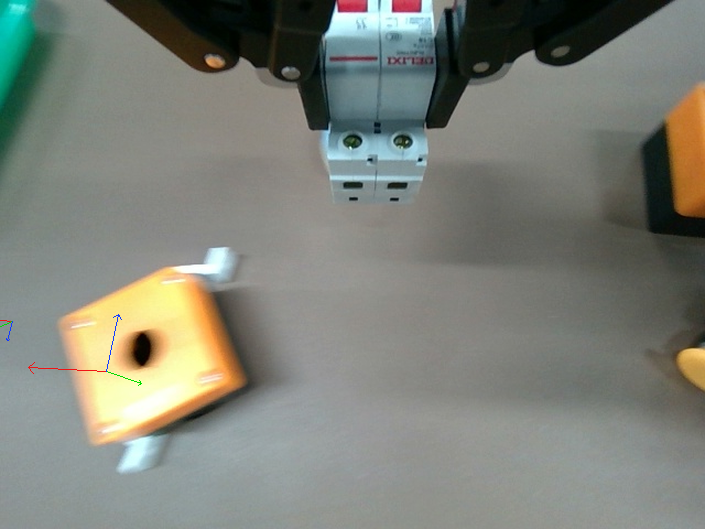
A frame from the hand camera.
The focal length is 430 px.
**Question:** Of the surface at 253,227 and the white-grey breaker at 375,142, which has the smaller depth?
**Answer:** the white-grey breaker at 375,142

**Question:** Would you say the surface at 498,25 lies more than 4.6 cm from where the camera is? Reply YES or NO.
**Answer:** YES

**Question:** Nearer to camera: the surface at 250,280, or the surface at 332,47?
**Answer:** the surface at 332,47

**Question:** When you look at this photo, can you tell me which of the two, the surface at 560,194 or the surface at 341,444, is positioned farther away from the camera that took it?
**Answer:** the surface at 560,194

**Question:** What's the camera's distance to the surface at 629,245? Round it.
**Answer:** 30 cm

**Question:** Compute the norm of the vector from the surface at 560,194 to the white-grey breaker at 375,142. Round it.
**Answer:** 22 cm

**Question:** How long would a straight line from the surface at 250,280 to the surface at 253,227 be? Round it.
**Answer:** 4 cm

